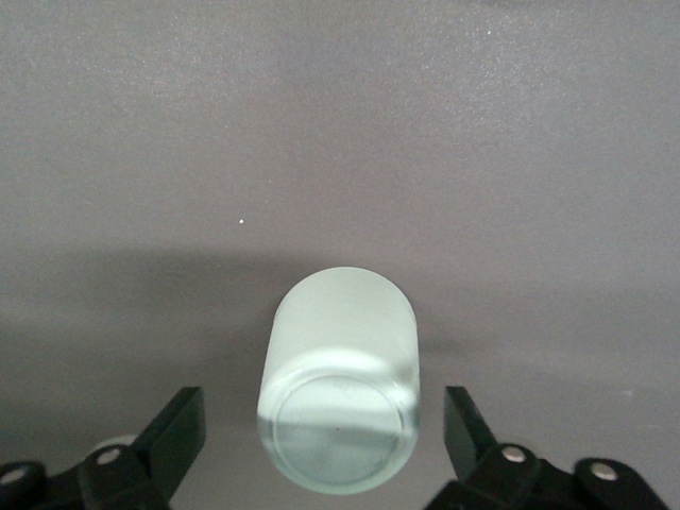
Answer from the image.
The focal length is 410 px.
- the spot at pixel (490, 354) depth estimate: 22 cm
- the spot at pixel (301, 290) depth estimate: 20 cm
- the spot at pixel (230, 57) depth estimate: 20 cm
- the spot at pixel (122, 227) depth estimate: 21 cm
